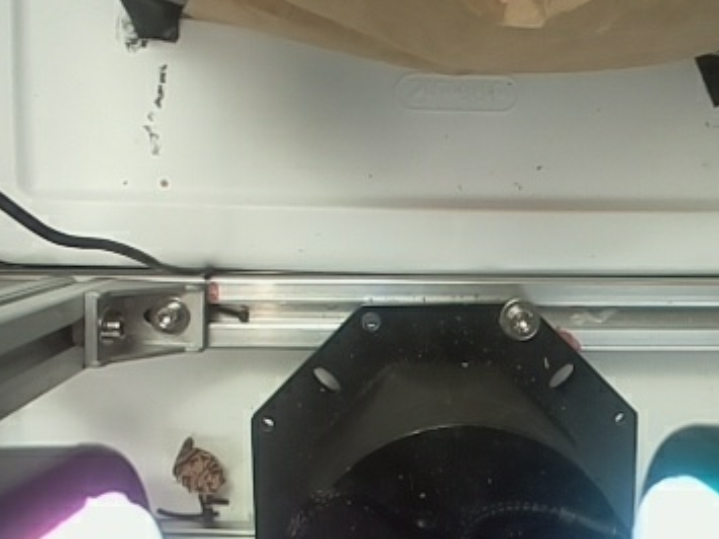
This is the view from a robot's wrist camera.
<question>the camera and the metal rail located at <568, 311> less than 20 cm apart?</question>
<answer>Nope.</answer>
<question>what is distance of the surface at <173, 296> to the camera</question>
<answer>27.4 cm.</answer>
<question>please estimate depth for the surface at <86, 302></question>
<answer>24.5 cm.</answer>
